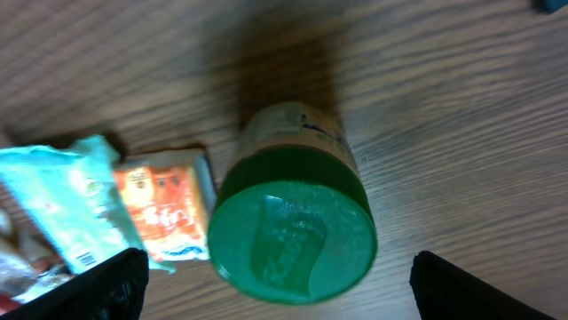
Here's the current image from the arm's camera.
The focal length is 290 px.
Tell me the distance from the viewpoint to the spot at pixel (x=256, y=240).
a. 11.0 centimeters
b. 22.1 centimeters
Answer: a.
Looking at this photo, what's the depth of the spot at pixel (x=437, y=96)?
a. 29.7 centimeters
b. 16.3 centimeters
c. 54.1 centimeters
d. 98.7 centimeters
Answer: b.
What's the distance to the spot at pixel (x=489, y=112) from the camera position?
a. 16.6 centimeters
b. 35.7 centimeters
Answer: a.
